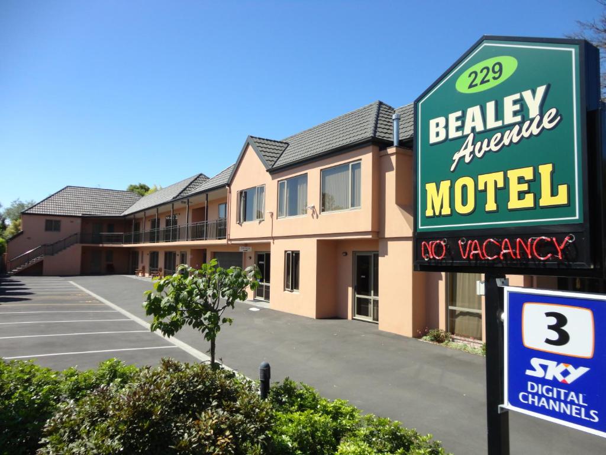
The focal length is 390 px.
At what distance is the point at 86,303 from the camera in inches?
742

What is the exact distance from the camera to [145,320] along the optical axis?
1484 centimetres

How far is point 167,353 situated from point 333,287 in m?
7.21

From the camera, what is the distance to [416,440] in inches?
177

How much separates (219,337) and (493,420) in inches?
380

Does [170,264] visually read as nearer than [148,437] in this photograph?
No

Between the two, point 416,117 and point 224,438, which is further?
point 416,117

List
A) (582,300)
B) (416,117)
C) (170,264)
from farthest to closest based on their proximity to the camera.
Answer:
(170,264) > (416,117) > (582,300)

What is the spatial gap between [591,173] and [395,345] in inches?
329

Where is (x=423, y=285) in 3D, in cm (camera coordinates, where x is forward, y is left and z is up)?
(1179, -367, -178)

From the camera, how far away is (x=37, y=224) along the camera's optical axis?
129 feet

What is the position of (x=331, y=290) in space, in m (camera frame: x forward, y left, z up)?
(15.25, -1.13, -2.46)

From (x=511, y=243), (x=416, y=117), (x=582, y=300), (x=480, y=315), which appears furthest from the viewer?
(x=480, y=315)

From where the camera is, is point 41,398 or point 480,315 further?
point 480,315

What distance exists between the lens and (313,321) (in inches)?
565

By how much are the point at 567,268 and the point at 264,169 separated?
16.2 metres

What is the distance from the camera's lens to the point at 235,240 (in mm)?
20688

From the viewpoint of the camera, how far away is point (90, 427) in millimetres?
3816

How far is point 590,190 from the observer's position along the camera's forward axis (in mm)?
3230

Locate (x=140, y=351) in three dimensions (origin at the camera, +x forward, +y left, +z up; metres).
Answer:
(10.05, 4.23, -3.23)

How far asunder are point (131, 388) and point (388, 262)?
918 centimetres

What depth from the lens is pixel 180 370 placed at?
530 cm

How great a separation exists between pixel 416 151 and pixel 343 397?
15.3 ft
